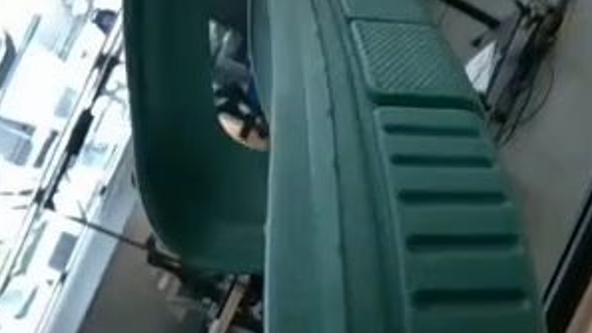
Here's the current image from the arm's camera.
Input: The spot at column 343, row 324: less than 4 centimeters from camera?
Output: No.
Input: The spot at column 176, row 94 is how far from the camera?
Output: 15.9 centimeters.
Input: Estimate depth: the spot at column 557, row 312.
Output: 43.1 centimeters.
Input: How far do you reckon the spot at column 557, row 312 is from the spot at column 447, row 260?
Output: 41.3 centimeters.
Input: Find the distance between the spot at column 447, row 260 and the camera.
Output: 6.3 centimeters.
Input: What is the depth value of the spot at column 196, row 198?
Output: 16.5 centimeters.
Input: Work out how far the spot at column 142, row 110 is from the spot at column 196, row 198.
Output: 2.5 centimeters.
